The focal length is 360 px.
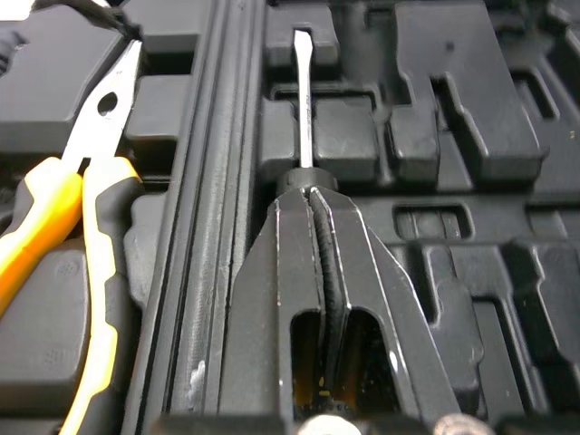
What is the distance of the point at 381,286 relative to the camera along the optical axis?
0.202 ft

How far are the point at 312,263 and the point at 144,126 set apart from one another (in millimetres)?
91

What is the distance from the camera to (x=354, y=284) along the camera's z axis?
0.061 m

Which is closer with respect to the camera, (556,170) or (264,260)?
(264,260)

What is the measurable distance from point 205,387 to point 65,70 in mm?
132

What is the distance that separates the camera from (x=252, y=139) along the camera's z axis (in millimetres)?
116

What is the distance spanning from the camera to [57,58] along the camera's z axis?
143mm

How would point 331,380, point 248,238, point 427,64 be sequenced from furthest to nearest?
point 427,64
point 248,238
point 331,380

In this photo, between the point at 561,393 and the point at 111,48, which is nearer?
the point at 561,393

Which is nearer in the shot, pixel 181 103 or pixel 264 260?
pixel 264 260

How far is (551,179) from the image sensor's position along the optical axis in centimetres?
12.4

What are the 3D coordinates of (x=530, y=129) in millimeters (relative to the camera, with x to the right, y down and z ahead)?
(83, -30, 121)

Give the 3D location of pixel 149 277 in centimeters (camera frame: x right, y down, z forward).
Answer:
(-3.8, 1.6, 9.5)

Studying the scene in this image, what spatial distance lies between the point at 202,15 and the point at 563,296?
6.31 inches

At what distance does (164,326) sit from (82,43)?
12.7 cm

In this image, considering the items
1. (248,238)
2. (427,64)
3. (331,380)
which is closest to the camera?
(331,380)

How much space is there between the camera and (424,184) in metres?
0.122

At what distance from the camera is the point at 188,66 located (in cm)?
14.7

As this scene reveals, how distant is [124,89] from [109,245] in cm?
6.6

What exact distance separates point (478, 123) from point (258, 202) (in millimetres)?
82

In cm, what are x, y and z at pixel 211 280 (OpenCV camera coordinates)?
(-2.1, 1.7, 9.3)

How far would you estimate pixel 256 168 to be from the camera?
116 mm

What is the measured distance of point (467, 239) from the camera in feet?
0.380
